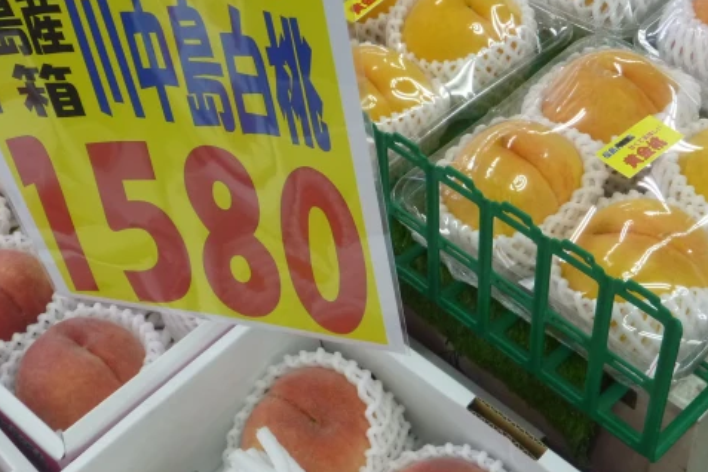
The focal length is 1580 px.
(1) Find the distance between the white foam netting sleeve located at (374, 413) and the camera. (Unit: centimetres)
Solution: From the viewpoint of this photo, the white foam netting sleeve located at (374, 413) is 85.4 centimetres away.
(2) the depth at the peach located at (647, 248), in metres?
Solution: From the lens, the peach located at (647, 248) is about 0.814 metres away.
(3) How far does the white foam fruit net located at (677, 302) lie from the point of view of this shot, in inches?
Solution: From where the picture was taken, the white foam fruit net located at (677, 302) is about 31.2 inches away.
